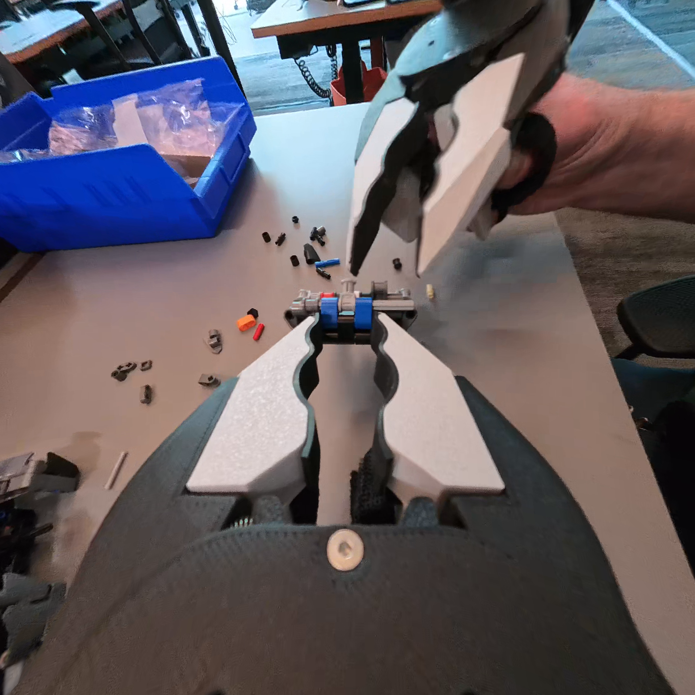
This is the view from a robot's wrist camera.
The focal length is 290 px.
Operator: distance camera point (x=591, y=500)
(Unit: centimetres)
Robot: approximately 15.7 centimeters
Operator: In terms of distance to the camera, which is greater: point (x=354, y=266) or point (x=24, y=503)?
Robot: point (x=24, y=503)
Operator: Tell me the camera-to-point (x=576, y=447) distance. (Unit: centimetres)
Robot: approximately 17.2 centimeters
